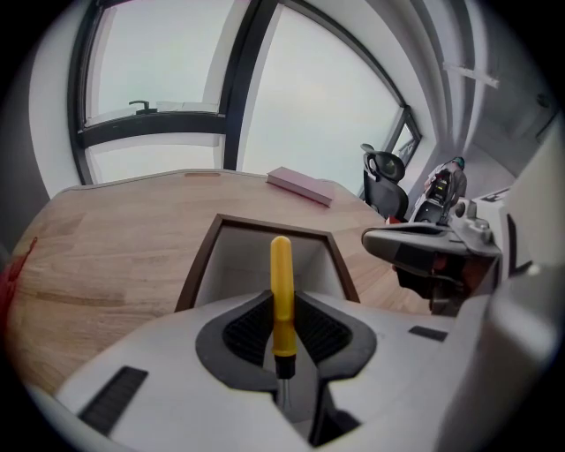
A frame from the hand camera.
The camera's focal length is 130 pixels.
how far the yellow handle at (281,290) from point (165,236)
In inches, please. 8.8 inches
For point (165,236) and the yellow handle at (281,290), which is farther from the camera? Point (165,236)
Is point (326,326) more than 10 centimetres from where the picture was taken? Nope
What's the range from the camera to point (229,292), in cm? 15.5 centimetres
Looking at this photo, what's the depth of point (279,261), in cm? 11.3 centimetres
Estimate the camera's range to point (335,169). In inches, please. 46.3 inches
